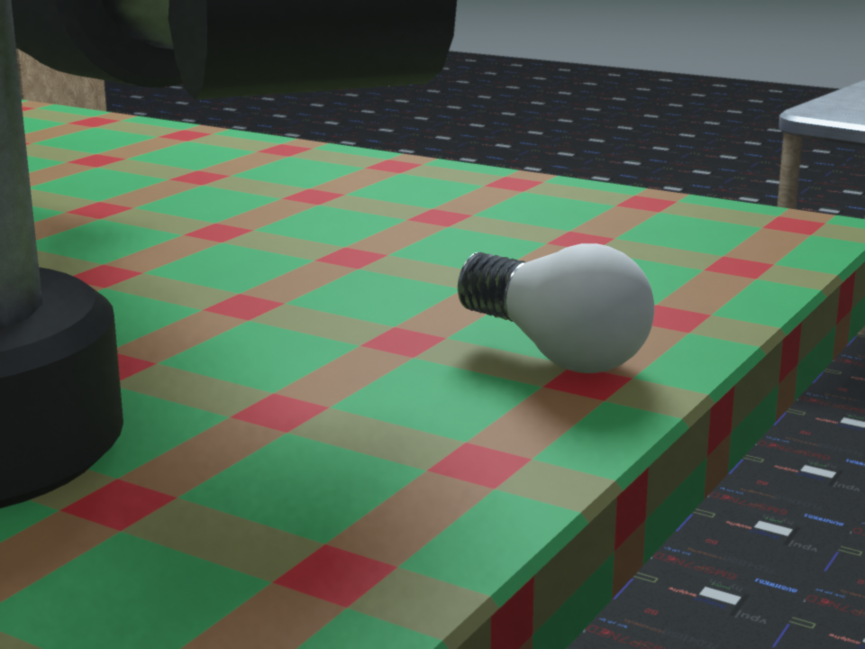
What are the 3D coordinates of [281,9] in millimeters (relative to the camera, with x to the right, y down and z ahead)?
(-35, -74, 329)

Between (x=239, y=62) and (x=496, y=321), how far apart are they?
0.376 ft

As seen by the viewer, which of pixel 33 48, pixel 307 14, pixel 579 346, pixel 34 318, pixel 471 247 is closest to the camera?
pixel 34 318

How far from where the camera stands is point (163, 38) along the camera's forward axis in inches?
15.28

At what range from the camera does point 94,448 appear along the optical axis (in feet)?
1.015

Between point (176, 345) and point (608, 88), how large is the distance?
446.1 centimetres

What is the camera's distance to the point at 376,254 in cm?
46.7

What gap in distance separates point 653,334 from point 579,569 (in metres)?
0.115

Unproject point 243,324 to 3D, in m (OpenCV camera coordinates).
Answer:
(-0.055, 0.000, 0.404)

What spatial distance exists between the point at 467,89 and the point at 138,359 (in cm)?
441.3

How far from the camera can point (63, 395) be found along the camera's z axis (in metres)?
0.297

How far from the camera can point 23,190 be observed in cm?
30.2

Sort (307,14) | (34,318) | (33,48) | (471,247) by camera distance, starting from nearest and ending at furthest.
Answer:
(34,318) → (307,14) → (33,48) → (471,247)

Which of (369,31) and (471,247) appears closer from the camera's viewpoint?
(369,31)

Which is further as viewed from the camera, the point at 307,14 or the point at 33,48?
the point at 33,48

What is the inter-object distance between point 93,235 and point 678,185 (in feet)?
10.275

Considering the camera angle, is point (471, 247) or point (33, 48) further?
point (471, 247)

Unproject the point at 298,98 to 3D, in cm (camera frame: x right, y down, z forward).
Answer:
(-43.8, -73.8, 457.2)

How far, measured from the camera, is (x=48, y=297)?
320 millimetres

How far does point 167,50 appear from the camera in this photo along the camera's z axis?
413mm

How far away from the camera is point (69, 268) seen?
454 mm

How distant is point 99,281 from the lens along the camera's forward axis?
0.441m

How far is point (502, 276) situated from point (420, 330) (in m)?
0.036
